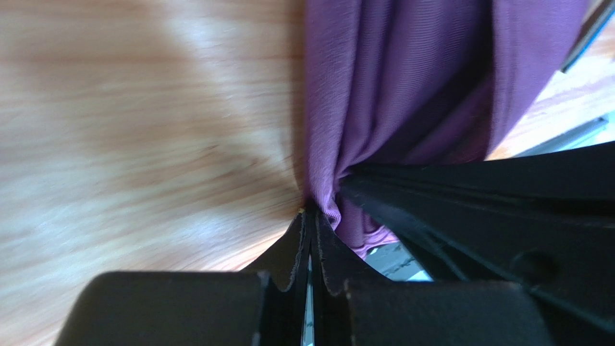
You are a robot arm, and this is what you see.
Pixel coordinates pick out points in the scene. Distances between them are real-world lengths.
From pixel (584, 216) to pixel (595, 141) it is 70.6cm.
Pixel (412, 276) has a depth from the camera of 35.1cm.
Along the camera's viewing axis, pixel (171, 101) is 8.0cm out.
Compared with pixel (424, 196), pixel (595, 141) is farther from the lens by 48.5cm.
